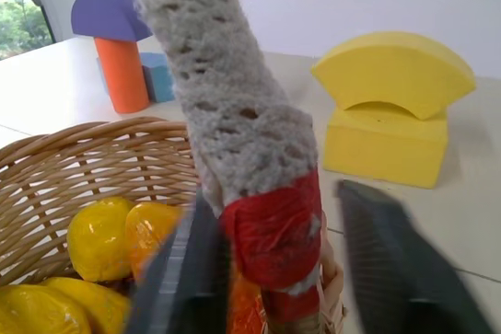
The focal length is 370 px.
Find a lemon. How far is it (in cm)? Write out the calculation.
Position in the image: (96, 246)
Endpoints: (97, 281), (101, 200)
Apparent size = √((101 − 97)² + (281 − 200)²) = 81 px
Physical size ≈ 4.6 cm
Distance from the camera = focal length × physical size / apparent size = 370 × 4.6 / 81 = 21.0 cm
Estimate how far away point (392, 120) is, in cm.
30.8
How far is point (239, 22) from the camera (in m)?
0.063
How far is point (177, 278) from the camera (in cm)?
6.1
